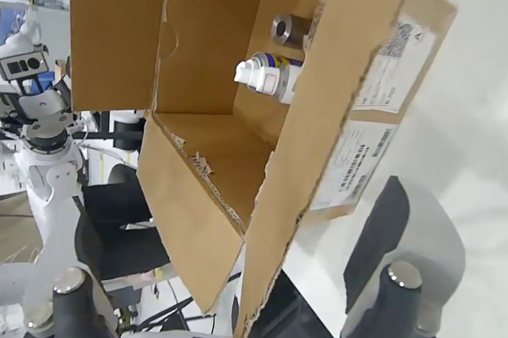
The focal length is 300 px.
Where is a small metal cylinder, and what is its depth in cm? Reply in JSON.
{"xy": [288, 28], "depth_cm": 35.7}
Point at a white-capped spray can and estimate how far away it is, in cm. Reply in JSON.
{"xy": [266, 77], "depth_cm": 34.0}
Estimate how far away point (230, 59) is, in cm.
50.6
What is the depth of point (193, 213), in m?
0.355
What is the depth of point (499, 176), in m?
0.241
